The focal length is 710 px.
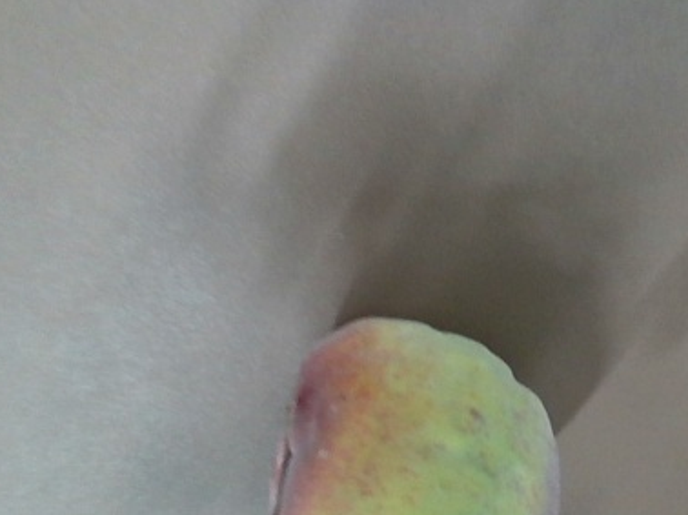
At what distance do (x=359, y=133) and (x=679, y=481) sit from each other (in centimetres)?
14.3

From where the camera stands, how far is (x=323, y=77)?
171mm

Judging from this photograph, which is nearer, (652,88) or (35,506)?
(652,88)

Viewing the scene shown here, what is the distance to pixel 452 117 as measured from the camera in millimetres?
172

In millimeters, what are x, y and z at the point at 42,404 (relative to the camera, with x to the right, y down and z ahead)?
(-88, 44, 216)

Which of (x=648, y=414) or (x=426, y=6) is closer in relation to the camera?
(x=426, y=6)

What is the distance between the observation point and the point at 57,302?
0.664ft

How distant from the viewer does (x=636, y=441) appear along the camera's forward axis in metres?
0.200

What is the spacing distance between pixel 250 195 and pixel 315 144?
0.022 metres

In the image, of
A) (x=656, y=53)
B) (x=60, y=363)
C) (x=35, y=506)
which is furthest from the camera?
(x=35, y=506)

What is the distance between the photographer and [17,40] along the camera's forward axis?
178mm

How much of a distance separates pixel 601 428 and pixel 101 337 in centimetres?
14.7

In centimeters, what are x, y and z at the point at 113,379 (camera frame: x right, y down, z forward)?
(-6.6, 3.5, 21.0)

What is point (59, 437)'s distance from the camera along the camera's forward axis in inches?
8.64

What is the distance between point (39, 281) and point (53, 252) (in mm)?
10

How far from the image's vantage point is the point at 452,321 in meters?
0.192

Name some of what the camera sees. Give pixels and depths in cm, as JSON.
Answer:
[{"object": "peach", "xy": [412, 486], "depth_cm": 13.5}]

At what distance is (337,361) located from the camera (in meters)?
0.158
